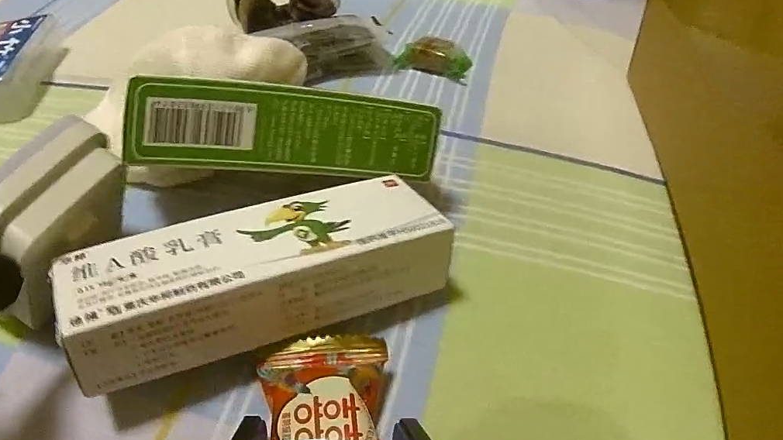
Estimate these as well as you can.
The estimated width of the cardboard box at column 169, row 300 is 4.4 cm.
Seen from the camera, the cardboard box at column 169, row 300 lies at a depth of 15.7 cm.
